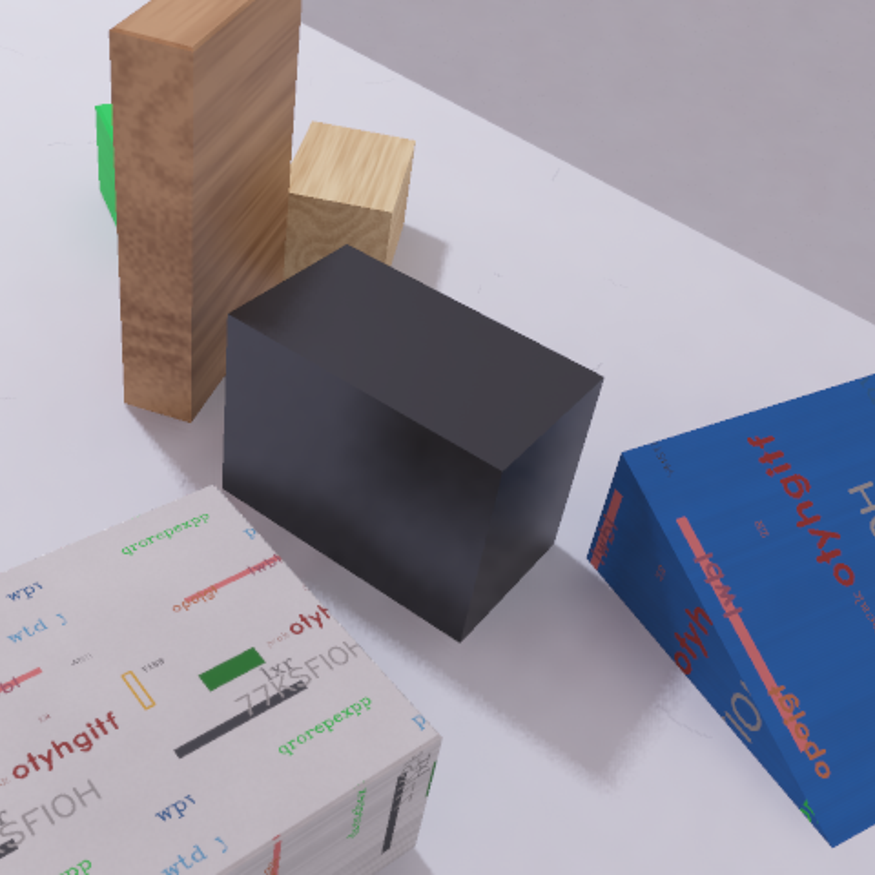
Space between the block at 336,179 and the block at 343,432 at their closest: 7 cm
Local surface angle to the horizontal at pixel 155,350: 90 deg
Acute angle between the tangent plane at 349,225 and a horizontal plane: 90 deg
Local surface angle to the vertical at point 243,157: 0 deg
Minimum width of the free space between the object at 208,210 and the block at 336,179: 1 cm
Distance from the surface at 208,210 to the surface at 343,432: 8 cm
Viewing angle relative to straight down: 50 deg
